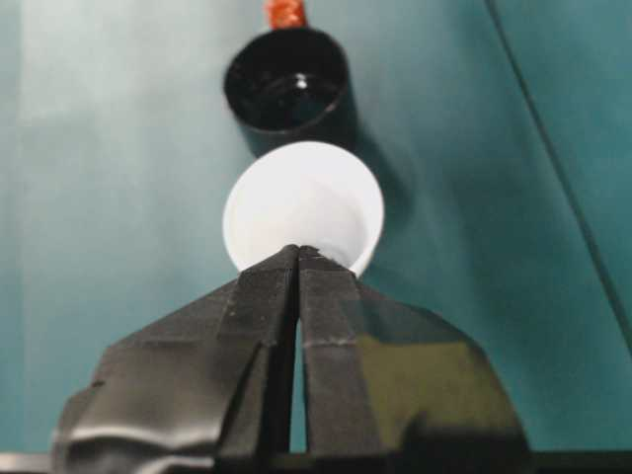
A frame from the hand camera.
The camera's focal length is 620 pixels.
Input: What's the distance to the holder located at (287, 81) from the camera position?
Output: 15.2 inches
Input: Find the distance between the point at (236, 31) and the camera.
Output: 17.4 inches
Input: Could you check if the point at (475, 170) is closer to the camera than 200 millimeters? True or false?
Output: false
